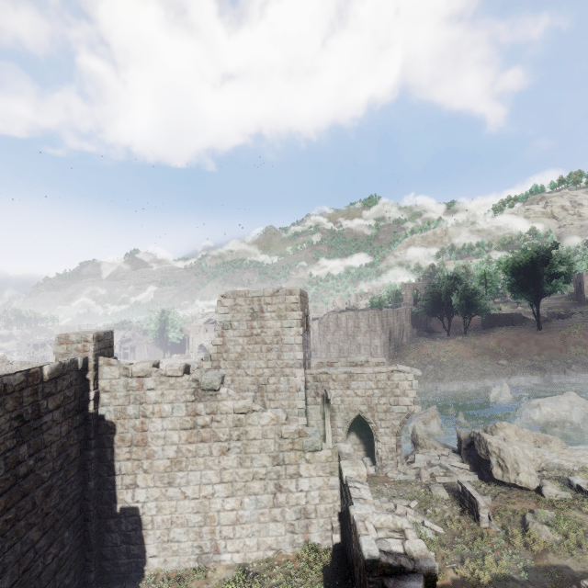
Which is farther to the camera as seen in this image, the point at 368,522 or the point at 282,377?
the point at 282,377

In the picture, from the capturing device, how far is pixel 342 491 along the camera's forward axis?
33.1 ft

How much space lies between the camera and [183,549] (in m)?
10.2

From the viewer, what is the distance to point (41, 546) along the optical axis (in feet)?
27.0

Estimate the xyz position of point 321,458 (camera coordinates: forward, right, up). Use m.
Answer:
(10.60, 0.98, -5.95)

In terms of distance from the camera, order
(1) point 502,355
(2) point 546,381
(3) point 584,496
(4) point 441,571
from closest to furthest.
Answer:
(4) point 441,571
(3) point 584,496
(2) point 546,381
(1) point 502,355

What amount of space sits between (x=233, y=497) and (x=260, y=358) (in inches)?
250

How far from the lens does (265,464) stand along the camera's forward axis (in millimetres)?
10484

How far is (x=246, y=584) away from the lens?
939cm

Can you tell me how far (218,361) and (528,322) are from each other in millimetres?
50602

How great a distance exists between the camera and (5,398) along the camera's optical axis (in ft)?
24.3

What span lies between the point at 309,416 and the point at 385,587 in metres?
10.9

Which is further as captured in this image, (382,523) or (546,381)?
(546,381)

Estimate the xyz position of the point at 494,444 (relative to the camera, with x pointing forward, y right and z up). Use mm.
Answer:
(13086, 8935, -6686)

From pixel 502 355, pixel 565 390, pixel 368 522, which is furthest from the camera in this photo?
pixel 502 355

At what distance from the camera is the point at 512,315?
51438 mm

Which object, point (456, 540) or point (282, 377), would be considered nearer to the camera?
point (456, 540)

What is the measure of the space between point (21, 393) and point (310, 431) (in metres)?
8.86

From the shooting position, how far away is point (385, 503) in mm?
11883

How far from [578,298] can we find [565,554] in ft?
273

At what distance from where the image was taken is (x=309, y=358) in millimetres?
19016

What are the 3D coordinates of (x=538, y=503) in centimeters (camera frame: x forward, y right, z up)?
(1125, 937, -803)

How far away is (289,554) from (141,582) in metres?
5.06
